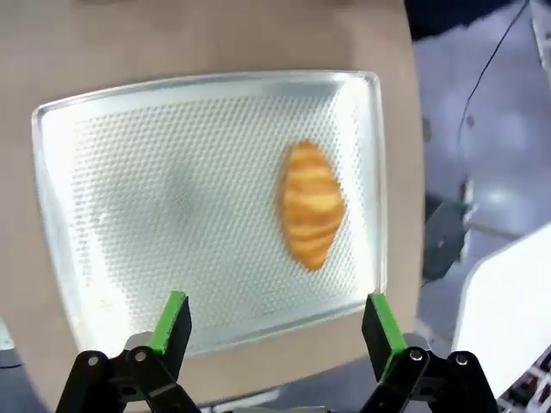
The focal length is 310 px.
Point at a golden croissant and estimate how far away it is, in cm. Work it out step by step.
Location: (312, 204)
Edge pixels: (302, 141), (319, 268)
Size in the image = sqrt((319 - 302)^2 + (268 - 141)^2) = 128 px
Real size: about 14.4 cm
Distance from the camera = focal length * real size / size in the image = 310 * 14.4 / 128 = 34.9 cm
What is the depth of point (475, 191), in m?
1.705
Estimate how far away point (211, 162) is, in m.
0.324
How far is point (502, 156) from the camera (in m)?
1.752
